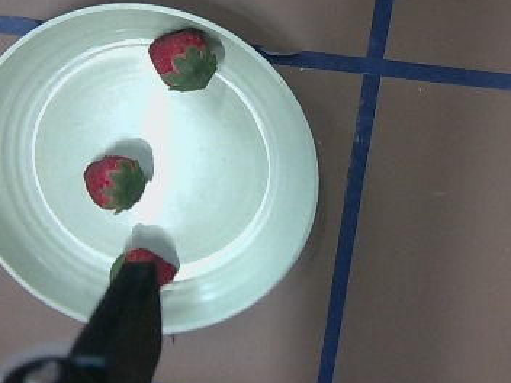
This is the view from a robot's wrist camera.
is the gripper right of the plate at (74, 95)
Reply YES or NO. YES
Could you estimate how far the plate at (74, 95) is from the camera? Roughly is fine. Maybe 38 cm.
